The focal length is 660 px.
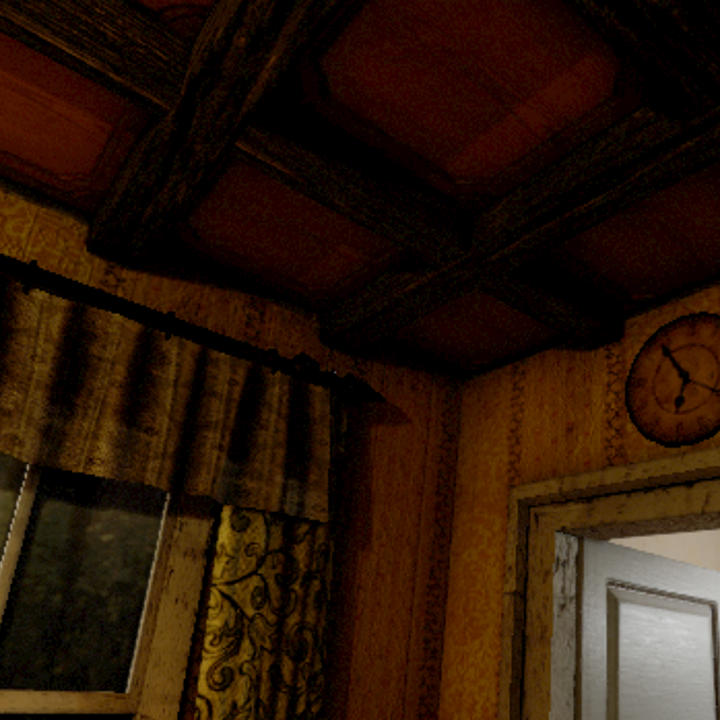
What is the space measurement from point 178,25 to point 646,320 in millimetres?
1667

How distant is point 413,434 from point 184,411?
1063mm

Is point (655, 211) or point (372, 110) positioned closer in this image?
point (372, 110)

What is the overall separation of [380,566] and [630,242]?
151 cm

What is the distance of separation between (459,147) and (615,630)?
1789 millimetres

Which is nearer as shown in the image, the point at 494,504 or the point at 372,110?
the point at 372,110

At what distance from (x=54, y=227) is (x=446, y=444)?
5.49 ft

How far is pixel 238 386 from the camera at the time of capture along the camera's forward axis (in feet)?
7.26

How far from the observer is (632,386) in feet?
7.33

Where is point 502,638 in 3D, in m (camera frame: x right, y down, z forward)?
(0.53, 1.03, 2.28)

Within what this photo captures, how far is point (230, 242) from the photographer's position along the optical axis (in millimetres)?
2383

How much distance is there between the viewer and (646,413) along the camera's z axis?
2.14m

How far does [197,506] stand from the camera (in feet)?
7.32

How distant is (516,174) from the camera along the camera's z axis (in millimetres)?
1857

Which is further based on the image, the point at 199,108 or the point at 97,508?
the point at 97,508

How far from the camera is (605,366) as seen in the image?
2.38 metres

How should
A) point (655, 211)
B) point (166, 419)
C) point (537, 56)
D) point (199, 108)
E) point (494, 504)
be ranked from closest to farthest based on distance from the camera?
point (537, 56) → point (199, 108) → point (655, 211) → point (166, 419) → point (494, 504)

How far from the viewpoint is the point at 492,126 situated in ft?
5.65

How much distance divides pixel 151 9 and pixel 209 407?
1048mm

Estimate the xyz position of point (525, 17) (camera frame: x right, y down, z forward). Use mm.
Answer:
(353, -699, 1445)

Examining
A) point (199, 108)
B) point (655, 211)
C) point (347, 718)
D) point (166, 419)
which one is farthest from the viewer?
point (347, 718)

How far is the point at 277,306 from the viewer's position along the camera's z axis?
265cm

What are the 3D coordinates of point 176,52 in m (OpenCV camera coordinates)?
(-0.39, -0.66, 1.64)
